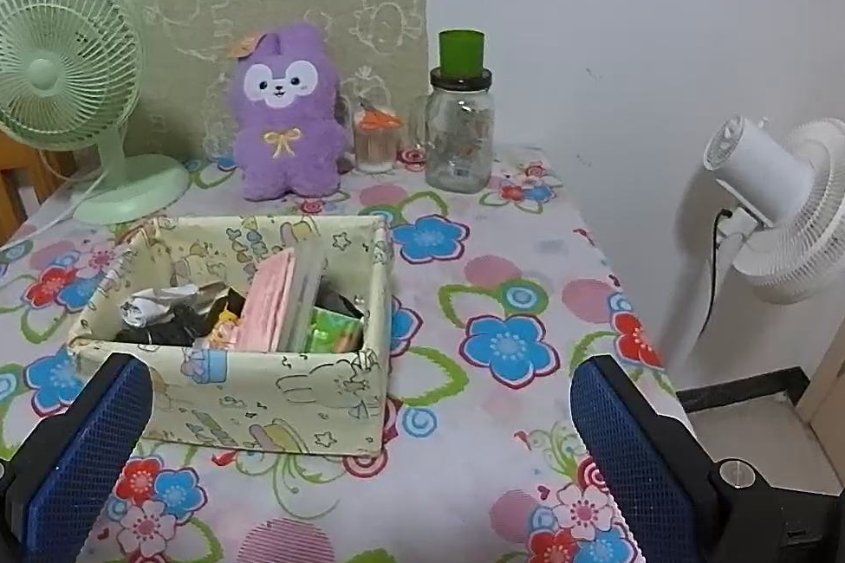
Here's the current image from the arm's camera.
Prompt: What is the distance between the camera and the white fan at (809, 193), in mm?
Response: 533 millimetres

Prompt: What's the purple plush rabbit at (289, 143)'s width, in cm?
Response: 11.9 centimetres

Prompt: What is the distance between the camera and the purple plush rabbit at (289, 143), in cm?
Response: 61.2 centimetres

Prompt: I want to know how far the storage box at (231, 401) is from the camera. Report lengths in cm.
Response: 29.3 centimetres

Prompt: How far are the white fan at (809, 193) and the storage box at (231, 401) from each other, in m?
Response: 0.736 metres

